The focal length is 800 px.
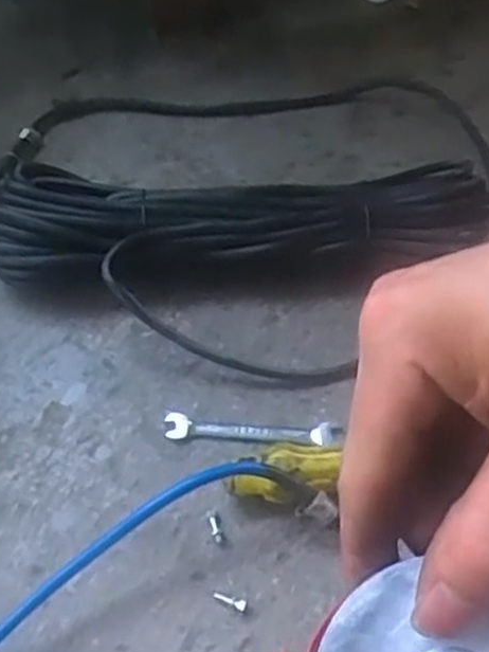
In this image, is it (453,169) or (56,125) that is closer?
(453,169)

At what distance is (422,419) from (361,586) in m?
0.052

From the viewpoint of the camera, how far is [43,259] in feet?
1.849

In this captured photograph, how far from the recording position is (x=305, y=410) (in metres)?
0.530

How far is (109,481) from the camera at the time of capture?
19.67 inches

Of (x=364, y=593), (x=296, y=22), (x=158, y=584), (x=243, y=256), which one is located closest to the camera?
(x=364, y=593)

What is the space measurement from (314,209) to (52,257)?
19.0 cm

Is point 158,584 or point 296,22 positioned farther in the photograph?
point 296,22

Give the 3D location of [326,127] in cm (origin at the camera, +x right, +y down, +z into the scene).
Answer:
(7.4, -17.9, 71.3)

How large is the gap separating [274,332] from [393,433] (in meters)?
0.364

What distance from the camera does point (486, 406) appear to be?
0.204 metres

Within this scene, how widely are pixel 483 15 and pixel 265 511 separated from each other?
1.986 ft

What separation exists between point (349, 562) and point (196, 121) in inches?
21.77

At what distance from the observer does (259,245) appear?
0.570 metres

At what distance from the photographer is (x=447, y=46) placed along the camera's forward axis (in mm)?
783

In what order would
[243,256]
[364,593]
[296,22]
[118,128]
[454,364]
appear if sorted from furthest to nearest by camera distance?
[296,22] > [118,128] > [243,256] > [364,593] > [454,364]

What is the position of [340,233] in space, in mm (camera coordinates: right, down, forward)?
(68, -66, 564)

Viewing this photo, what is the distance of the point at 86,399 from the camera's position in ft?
1.767

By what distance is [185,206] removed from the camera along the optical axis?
57.1 cm

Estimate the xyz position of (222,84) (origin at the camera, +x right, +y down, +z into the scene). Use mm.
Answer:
(-20, -226, 742)

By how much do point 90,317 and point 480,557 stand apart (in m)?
0.428

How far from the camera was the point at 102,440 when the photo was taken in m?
0.517

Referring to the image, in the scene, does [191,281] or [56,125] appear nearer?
[191,281]
